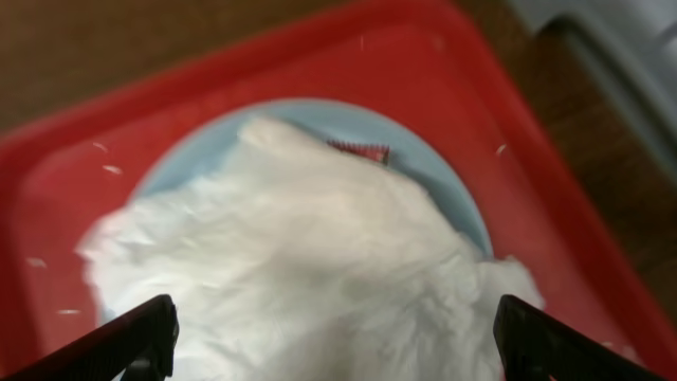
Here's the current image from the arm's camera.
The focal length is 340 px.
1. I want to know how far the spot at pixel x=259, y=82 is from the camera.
Approximately 21 cm
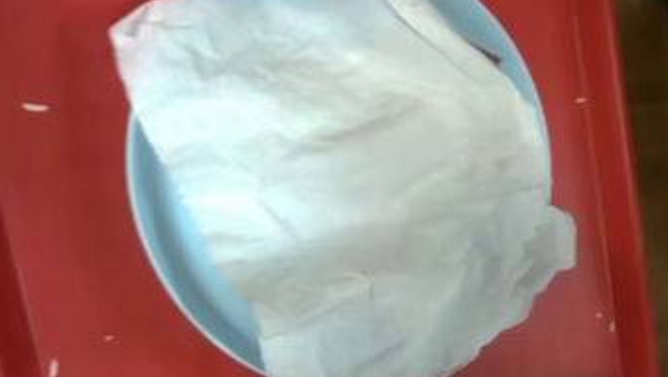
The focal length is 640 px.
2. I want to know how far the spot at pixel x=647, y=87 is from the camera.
Approximately 35 cm
